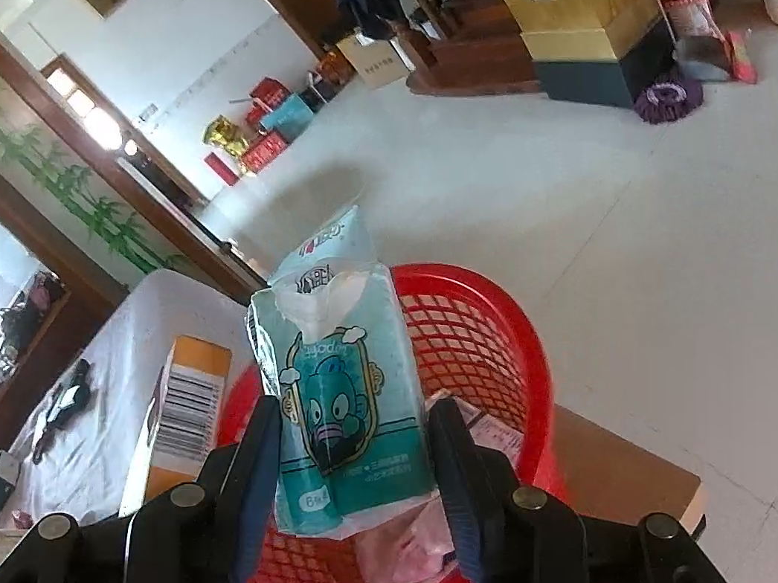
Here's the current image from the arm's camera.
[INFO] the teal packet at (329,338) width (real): 34 mm
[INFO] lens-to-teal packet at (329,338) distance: 114 mm
